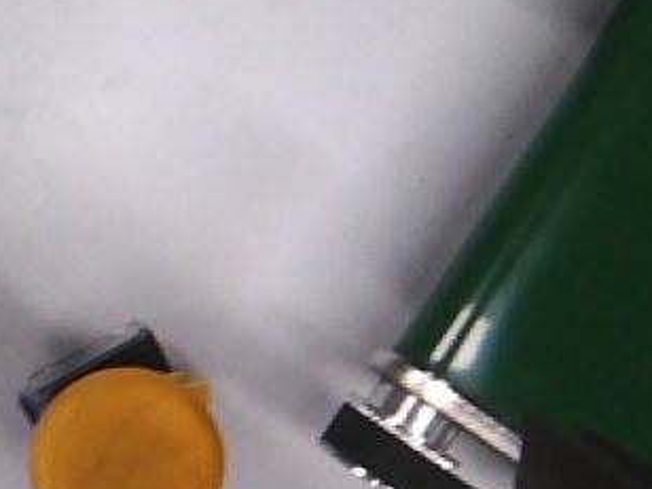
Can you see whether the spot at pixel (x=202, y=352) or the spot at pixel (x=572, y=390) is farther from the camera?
The spot at pixel (x=202, y=352) lies farther out.
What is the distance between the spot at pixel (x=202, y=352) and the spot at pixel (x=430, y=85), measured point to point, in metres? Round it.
About 0.10 metres.
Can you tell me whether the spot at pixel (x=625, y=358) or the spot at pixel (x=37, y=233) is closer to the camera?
The spot at pixel (x=625, y=358) is nearer.
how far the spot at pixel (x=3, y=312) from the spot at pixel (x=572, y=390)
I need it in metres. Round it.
My estimate is 0.14 metres.
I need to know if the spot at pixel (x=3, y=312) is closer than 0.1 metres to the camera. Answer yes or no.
no
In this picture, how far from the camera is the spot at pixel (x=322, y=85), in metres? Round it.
About 0.28 metres from the camera.
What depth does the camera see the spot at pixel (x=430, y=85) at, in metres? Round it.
Roughly 0.29 metres from the viewpoint.
